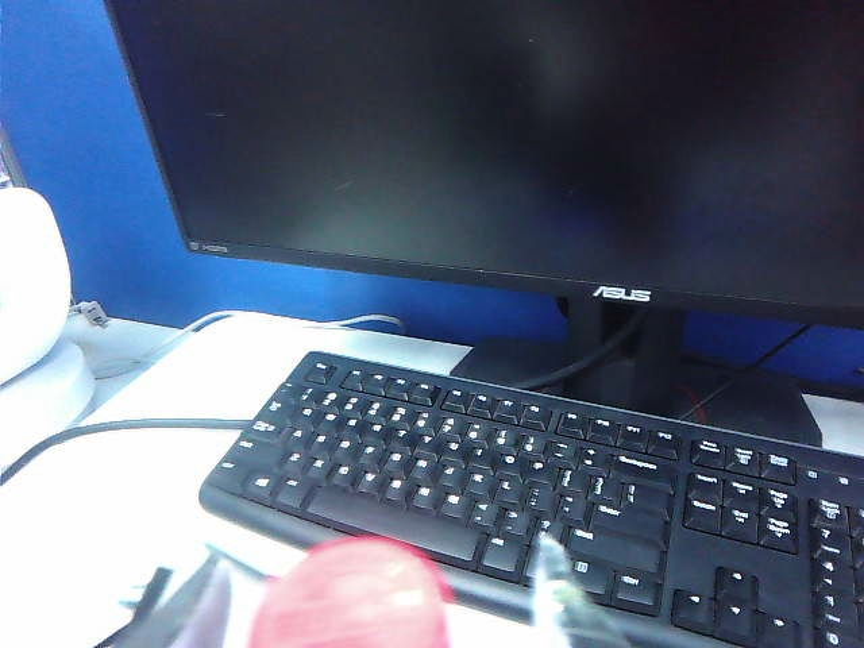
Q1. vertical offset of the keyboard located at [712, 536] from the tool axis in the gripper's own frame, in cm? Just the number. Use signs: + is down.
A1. 19.6

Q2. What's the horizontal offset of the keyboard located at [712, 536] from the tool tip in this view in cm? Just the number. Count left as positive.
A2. -15.5

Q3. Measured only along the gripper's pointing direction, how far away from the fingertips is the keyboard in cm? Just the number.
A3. 16.8

